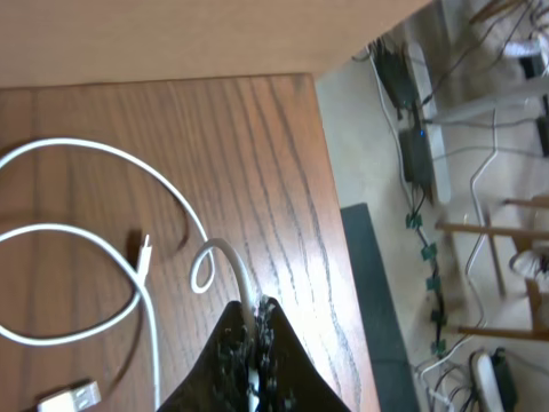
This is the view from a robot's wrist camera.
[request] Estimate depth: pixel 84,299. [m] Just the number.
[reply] 0.195
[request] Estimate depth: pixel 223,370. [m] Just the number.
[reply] 0.061
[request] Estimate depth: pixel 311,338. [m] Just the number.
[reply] 0.259
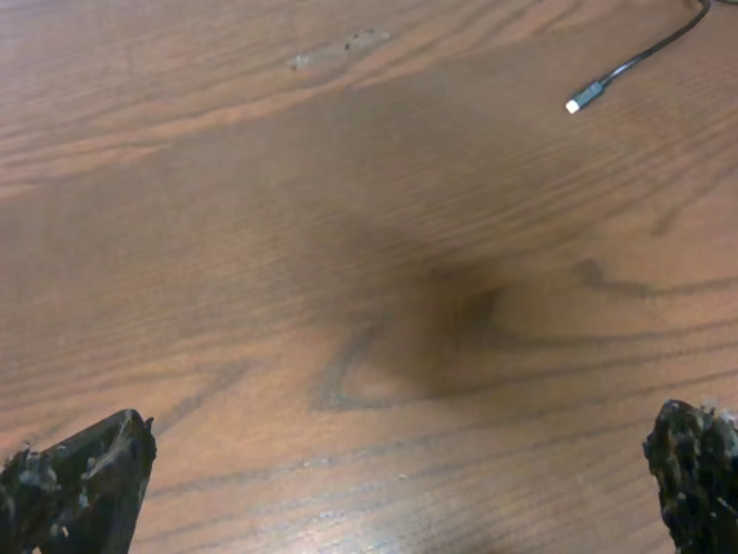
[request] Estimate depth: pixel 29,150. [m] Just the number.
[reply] 0.394
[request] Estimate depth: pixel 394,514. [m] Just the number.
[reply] 0.263
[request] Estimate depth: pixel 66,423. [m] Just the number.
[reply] 0.307
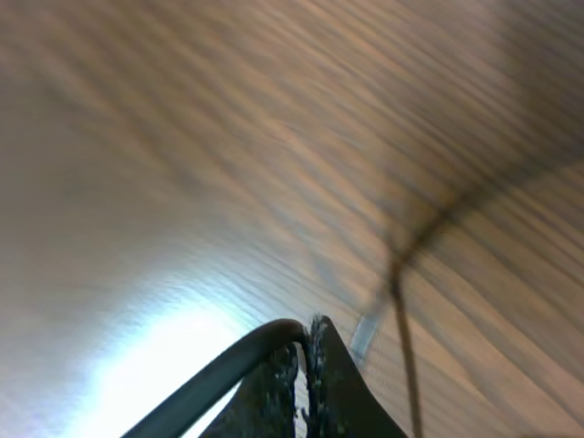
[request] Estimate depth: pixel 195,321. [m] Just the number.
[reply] 0.198
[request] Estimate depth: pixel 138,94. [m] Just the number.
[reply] 0.199
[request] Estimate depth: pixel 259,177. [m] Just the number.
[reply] 0.194
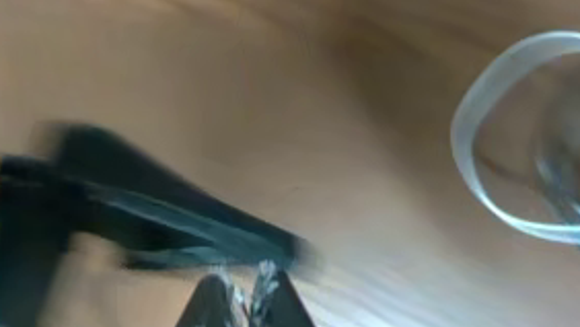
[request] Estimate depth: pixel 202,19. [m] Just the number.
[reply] 0.492
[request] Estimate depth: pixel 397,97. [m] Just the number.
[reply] 0.428
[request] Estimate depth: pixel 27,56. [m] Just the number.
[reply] 0.558
